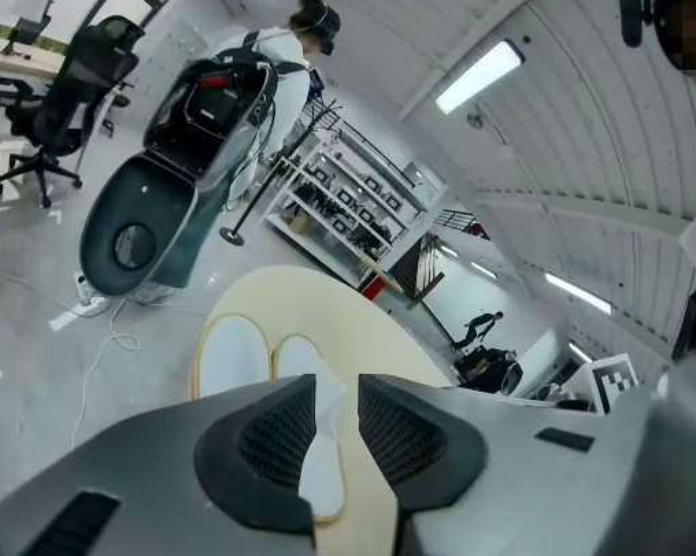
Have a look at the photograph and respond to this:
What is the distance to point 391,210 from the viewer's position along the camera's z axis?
3.16 m

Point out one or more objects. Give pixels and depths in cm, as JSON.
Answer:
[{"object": "slippers", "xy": [232, 354], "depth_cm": 25.6}]

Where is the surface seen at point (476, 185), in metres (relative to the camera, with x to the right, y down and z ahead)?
(2.375, -1.702, 3.303)

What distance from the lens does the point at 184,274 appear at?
867mm

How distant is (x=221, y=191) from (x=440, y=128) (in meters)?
3.41

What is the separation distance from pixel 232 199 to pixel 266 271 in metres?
0.51

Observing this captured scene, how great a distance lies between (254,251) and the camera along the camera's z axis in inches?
88.99

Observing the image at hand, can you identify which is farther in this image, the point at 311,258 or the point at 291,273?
the point at 311,258

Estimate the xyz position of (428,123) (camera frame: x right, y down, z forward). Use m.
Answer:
(1.321, -2.519, 2.805)

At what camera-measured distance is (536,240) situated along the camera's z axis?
2.94 metres

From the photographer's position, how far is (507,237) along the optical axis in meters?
3.77

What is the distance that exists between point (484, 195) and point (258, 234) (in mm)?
3834

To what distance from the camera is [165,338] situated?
0.85 metres

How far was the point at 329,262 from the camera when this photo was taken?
139.37 inches

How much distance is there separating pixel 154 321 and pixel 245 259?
122.5 centimetres

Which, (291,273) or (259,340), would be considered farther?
(291,273)

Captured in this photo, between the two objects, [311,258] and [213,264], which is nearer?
[213,264]

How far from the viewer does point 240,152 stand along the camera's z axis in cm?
59.9
